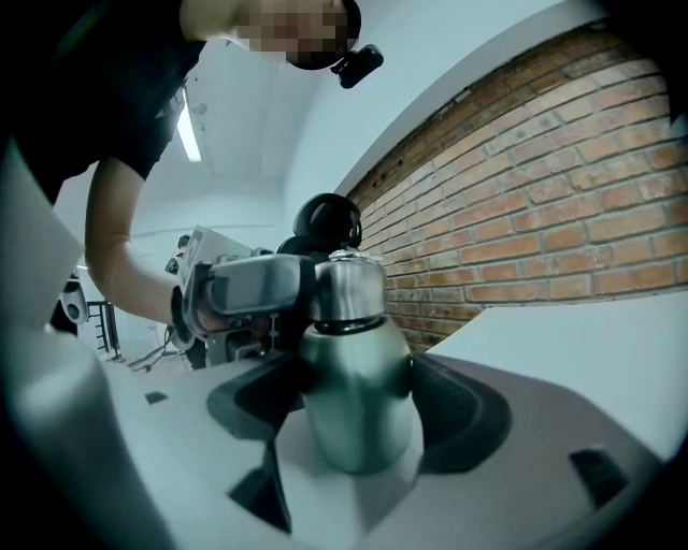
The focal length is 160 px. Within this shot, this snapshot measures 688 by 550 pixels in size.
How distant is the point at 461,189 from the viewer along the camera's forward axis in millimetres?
425

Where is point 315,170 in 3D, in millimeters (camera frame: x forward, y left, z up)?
(1243, 276, 898)

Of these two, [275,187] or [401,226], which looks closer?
[401,226]

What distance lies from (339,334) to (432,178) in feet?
2.184

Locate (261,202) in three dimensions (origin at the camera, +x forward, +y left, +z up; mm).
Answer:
(3195, 1919, 1601)

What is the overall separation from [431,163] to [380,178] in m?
0.318

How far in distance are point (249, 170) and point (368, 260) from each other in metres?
4.274

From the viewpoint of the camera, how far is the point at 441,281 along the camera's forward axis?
53.7cm

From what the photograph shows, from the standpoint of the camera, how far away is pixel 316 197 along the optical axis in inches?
18.35

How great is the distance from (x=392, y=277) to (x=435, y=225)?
322mm

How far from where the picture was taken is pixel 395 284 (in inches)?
29.67

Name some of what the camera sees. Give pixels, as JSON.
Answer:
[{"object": "steel travel cup", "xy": [355, 436]}]

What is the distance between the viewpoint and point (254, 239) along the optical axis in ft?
9.863

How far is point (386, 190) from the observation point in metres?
0.744

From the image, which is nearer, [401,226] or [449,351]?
[449,351]

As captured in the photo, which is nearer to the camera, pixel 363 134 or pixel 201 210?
pixel 363 134

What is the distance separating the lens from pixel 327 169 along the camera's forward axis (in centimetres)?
100.8

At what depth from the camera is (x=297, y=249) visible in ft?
1.264
